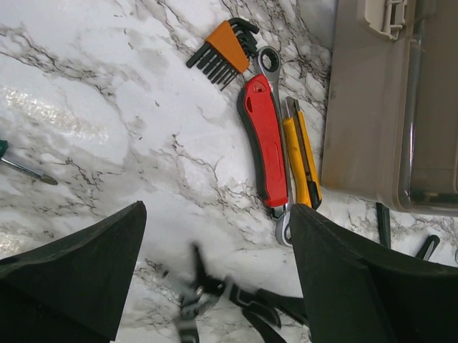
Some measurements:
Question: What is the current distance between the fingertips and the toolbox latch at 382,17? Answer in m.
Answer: 0.266 m

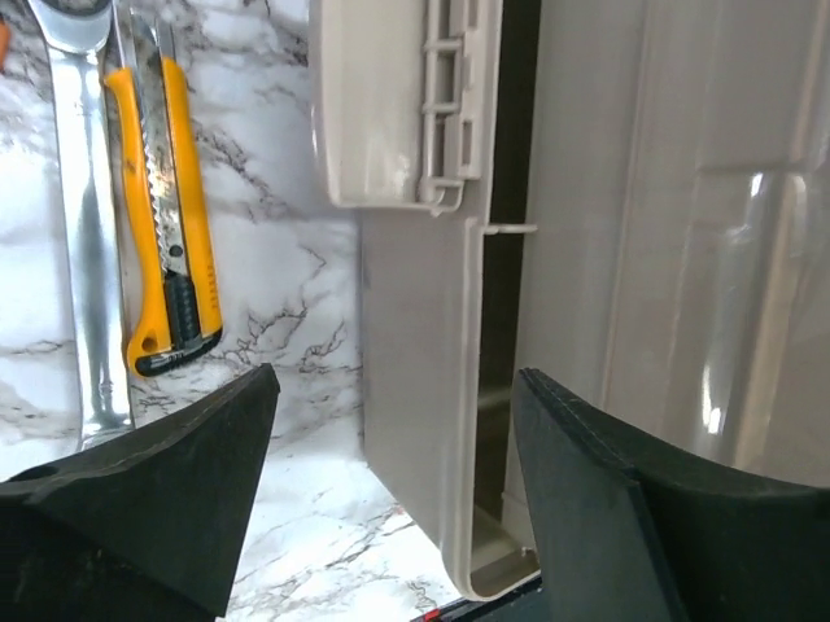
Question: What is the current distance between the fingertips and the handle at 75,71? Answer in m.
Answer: 0.171 m

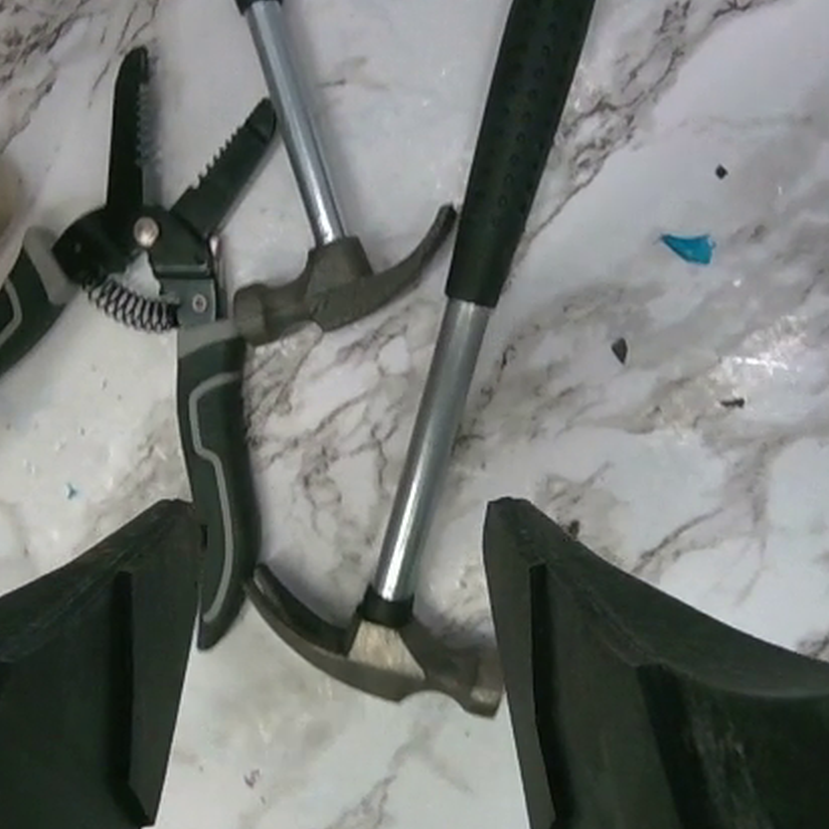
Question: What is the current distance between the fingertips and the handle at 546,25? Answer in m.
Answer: 0.131 m

